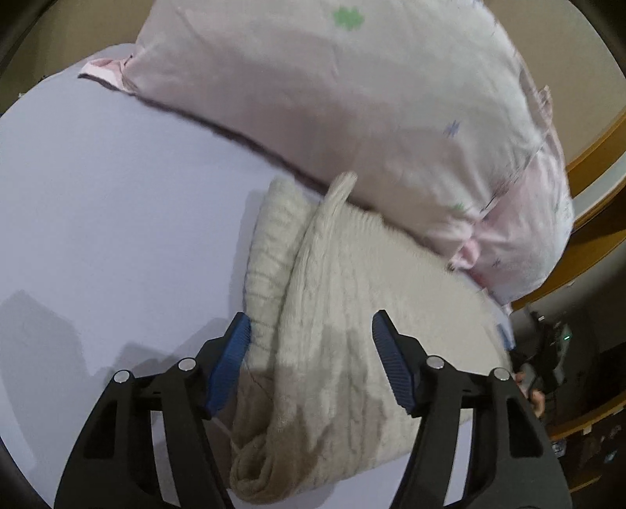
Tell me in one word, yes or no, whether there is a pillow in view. Yes
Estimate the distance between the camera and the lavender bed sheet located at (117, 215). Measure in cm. ~10.3 centimeters
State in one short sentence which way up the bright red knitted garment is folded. The knitted garment is beige, not bright red.
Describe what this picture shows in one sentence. A gripper with two black fingers and blue pads is positioned over a folded beige knitted garment on a pale lavender sheet, with light patterned pillows behind it.
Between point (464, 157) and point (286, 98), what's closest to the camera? point (286, 98)
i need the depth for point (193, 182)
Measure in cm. ~14.6 centimeters
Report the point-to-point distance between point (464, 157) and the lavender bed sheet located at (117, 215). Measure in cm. ~30.3 centimeters
